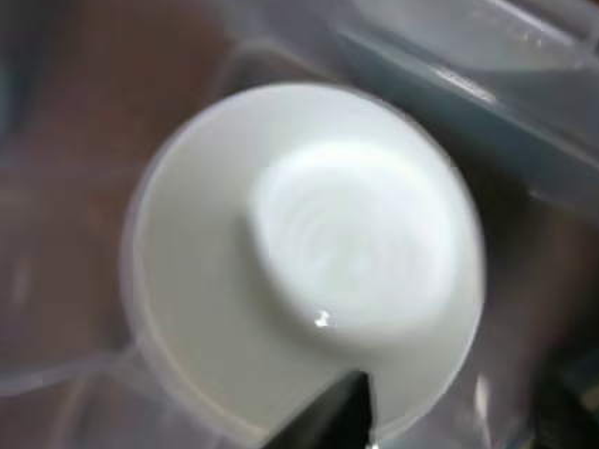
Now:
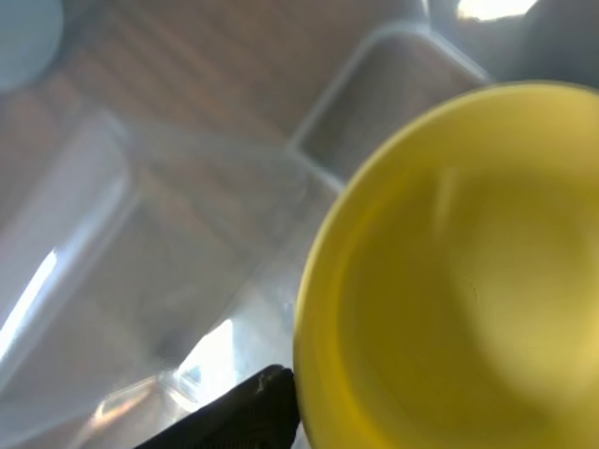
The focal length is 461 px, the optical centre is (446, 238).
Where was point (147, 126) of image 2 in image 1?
[91, 169]
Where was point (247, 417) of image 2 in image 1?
on the gripper
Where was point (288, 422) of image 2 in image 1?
on the gripper
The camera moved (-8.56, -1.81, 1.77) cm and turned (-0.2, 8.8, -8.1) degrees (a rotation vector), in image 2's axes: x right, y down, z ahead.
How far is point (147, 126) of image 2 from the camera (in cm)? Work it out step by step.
Same point in image 1: (91, 169)
Lens distortion: small
Corrected for the turn = (91, 169) rotated by (0.2, -8.8, 8.1) degrees = (-22, 95)
Parallax in x = -22 − 147 = -169 px
Pixels from centre = -22 − 446 = -468 px
Depth = (focal length × move right − pixels from centre × move ahead) ÷ parallax = (461 × (-8.56) − (-468) × 1.77) ÷ (-169) = (-3946.16 − (-828.36)) ÷ (-169) = -3117.8 ÷ (-169) = 18.4 cm
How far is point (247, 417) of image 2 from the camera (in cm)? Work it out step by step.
Same point in image 1: it moves with the camera, so can't triangulate
Depth ≈ 7.9 cm
